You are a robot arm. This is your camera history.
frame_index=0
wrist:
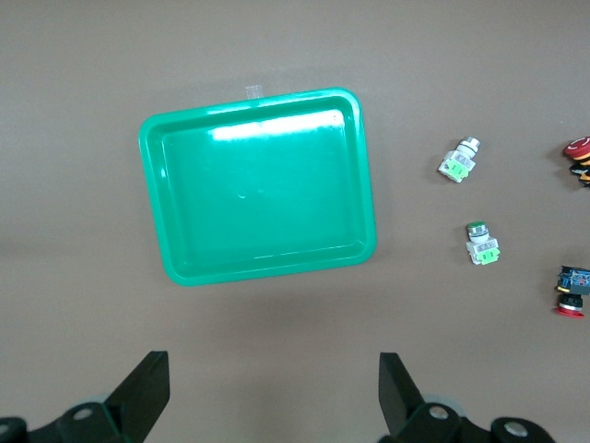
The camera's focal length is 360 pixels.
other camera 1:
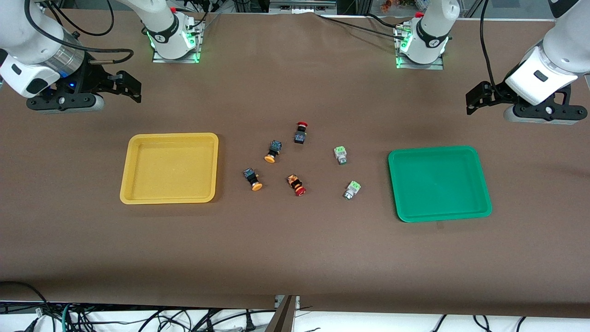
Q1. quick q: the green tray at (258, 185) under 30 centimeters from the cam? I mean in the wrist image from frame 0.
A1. no

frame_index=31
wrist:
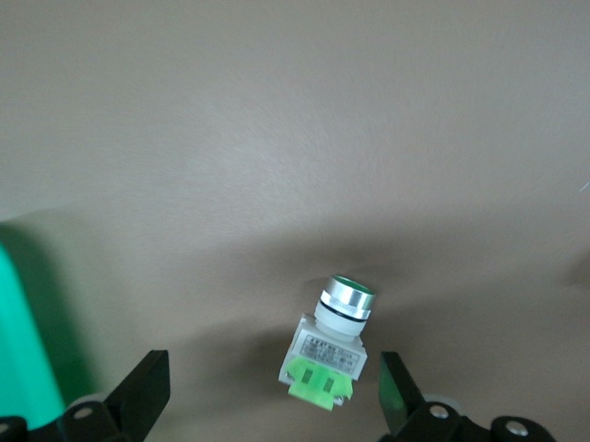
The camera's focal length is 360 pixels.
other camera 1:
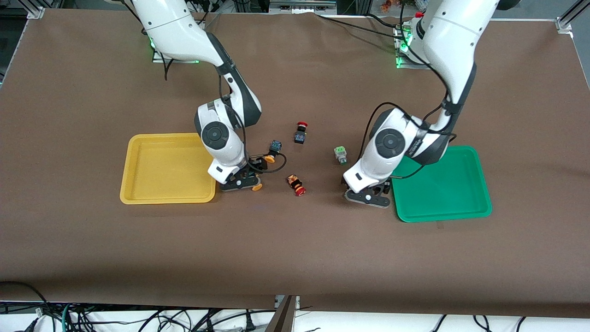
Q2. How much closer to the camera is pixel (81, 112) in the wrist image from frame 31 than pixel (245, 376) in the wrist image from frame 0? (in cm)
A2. 42.5 centimeters

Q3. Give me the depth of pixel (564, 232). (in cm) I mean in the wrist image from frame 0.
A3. 56.5 centimeters

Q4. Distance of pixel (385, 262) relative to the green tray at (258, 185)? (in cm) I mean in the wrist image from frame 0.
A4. 23.9 centimeters

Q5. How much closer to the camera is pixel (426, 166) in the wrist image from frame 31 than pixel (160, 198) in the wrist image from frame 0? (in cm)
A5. 33.9 centimeters

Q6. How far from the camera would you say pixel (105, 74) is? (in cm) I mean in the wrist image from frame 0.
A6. 53.4 centimeters

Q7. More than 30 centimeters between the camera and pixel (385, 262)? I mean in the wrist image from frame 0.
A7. yes

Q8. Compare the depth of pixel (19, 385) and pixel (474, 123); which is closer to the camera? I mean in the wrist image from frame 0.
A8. pixel (474, 123)

